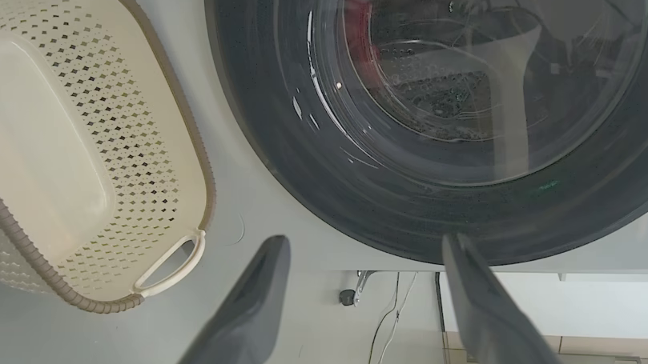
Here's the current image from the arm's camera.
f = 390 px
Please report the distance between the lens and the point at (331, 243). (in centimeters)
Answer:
I'd estimate 48.5cm.
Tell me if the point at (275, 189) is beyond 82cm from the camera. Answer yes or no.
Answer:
No.
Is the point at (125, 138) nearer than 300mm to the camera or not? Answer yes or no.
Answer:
No.
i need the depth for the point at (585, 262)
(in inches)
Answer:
I'd estimate 15.4in.
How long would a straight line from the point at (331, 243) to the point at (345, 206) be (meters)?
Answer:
approx 0.075m
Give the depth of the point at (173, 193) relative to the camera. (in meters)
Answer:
Roughly 0.455m from the viewpoint.
